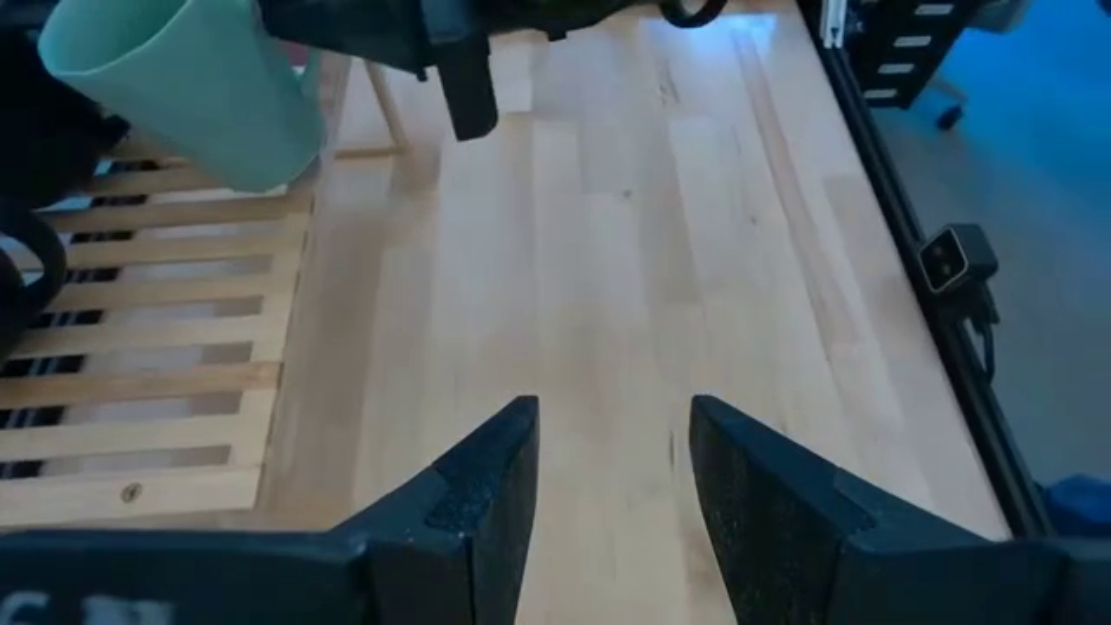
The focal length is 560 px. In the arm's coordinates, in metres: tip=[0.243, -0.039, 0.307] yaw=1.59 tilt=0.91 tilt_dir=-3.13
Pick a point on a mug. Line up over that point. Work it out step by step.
Mug: at (179, 61)
Going straight down, the gripper lands at: (576, 598)
Error right in the image ≈ -0.172 m
Error up in the image ≈ 0.176 m
Image right, in the arm's axes = (cos(yaw), sin(yaw)) = (cos(1.59), sin(1.59)) = (-0.019, 1.000)
Image up, in the arm's axes = (-sin(yaw), cos(yaw)) = (-1.000, -0.019)
Move = error right × image right + error up × image up = -0.172 × (-0.019, 1.000) + 0.176 × (-1.000, -0.019) = (-0.173, -0.175) m
Goal = tip + move = (0.243, -0.039) + (-0.173, -0.175) = (0.070, -0.214) m
Length of the move = √((-0.173)² + (-0.175)²) = 0.246 m
Already lined up (within 0.02 m)? 0.246 ≥ 0.02, so no
